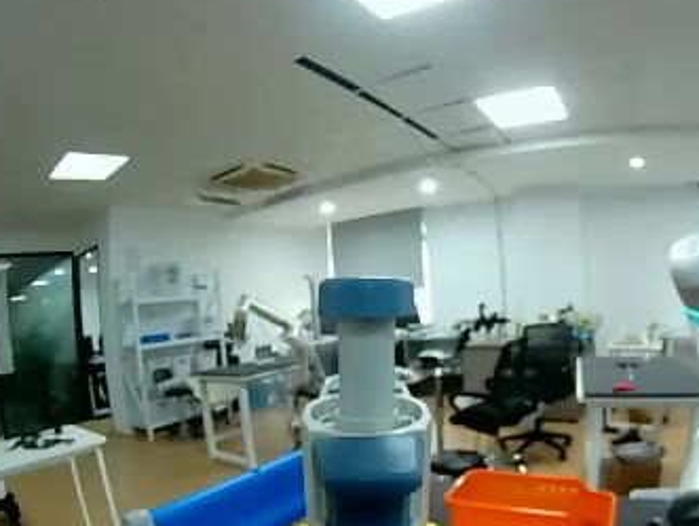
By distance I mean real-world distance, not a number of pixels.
Distance (the spot at pixel [545, 241], the spot at pixel [66, 212]): 5.66 meters.
Euclidean the spot at pixel [662, 448]–the spot at pixel [636, 136]: 2.62 meters.
camera-to-spot at pixel [636, 136] distance: 3.21 meters.
camera range to the spot at pixel [452, 197]: 5.61 meters.
depth at the spot at pixel [68, 457]: 1.39 meters.
camera-to-spot at pixel [545, 241] distance: 5.06 meters.
the spot at pixel [448, 237] vs the spot at pixel [66, 212] nearer: The spot at pixel [66, 212].
